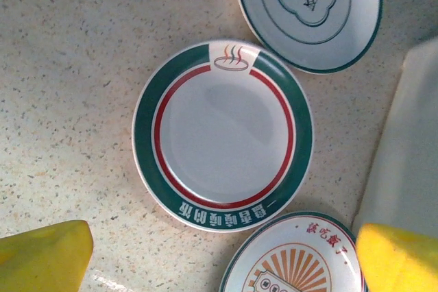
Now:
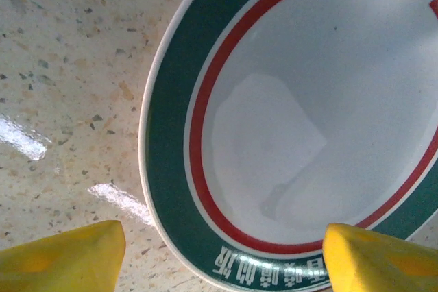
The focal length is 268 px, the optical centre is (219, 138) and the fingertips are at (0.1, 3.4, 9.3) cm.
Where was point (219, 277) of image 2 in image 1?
[182, 217]
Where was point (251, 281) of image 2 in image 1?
[203, 222]
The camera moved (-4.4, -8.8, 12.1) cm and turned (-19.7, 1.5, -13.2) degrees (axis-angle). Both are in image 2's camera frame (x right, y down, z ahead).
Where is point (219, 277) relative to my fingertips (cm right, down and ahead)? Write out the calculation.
In image 1: (182, 217)
Lens distortion: small
Without the rotation = (182, 217) rotated by (19.7, -1.5, 13.2) degrees = (170, 113)
Disparity in y = 113 - 277 = -164 px
Pixels from centre = 113 - 138 = -25 px
Depth = (focal length × move down - pixels from centre × move ahead) / disparity = (268 × (-8.8) - (-25) × 12.1) / (-164) = (-2358.4 - (-302.5)) / (-164) = -2055.9 / (-164) = 12.5 cm
Right of the camera = (x - centre x) × depth / focal length = (219 - 219) × 12.5 / 268 = 0.0 cm
Down from the camera = (y - centre y) × depth / focal length = (277 - 138) × 12.5 / 268 = 6.5 cm
From the fingertips = (right, down, depth) - fingertips = (0.0, 6.5, 12.5) - (0.1, 3.4, 9.3) = (-0.1, 3.1, 3.2) cm
Between the fingers? no
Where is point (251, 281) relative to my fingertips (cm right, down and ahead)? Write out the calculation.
In image 1: (203, 222)
Lens distortion: small
Without the rotation = (203, 222) rotated by (19.7, -1.5, 13.2) degrees = (189, 122)
Disparity in y = 122 - 281 = -159 px
Pixels from centre = 122 - 138 = -16 px
Depth = (focal length × move down - pixels from centre × move ahead) / disparity = (268 × (-8.8) - (-16) × 12.1) / (-159) = (-2358.4 - (-193.6)) / (-159) = -2164.8 / (-159) = 13.6 cm
Right of the camera = (x - centre x) × depth / focal length = (251 - 219) × 13.6 / 268 = 1.6 cm
Down from the camera = (y - centre y) × depth / focal length = (281 - 138) × 13.6 / 268 = 7.3 cm
From the fingertips = (right, down, depth) - fingertips = (1.6, 7.3, 13.6) - (0.1, 3.4, 9.3) = (1.5, 3.9, 4.3) cm
Between the fingers? no
